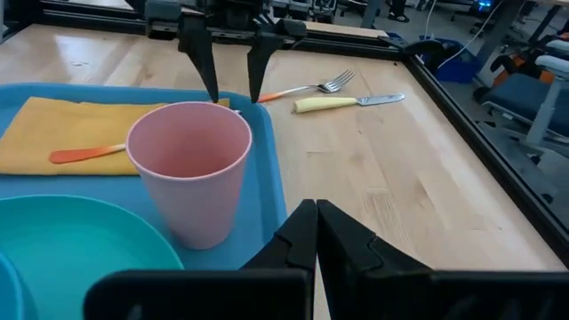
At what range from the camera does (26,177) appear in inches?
11.18

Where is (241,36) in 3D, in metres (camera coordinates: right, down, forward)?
(-0.052, -0.148, 0.338)

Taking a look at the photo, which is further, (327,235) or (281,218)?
(281,218)

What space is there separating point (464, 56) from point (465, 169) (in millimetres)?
2924

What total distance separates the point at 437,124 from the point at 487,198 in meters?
0.155

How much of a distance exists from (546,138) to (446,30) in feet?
8.568

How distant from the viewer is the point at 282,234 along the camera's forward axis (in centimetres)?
7.5

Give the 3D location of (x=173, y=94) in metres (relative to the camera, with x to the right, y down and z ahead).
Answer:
(-0.149, -0.091, 0.385)

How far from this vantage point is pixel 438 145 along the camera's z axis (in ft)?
1.396

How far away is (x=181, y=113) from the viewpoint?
0.733 ft

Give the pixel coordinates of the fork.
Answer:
(311, 87)

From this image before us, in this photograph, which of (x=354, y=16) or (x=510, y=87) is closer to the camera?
(x=510, y=87)

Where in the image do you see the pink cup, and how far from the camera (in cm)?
[191, 169], 25.1 cm

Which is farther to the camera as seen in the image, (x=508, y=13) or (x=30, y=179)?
(x=508, y=13)

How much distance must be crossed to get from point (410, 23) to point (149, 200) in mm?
4064

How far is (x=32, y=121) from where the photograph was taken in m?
0.325

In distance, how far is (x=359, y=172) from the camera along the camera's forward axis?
1.182 feet

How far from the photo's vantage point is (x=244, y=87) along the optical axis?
46.7 cm

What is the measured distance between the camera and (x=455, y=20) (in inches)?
149.69
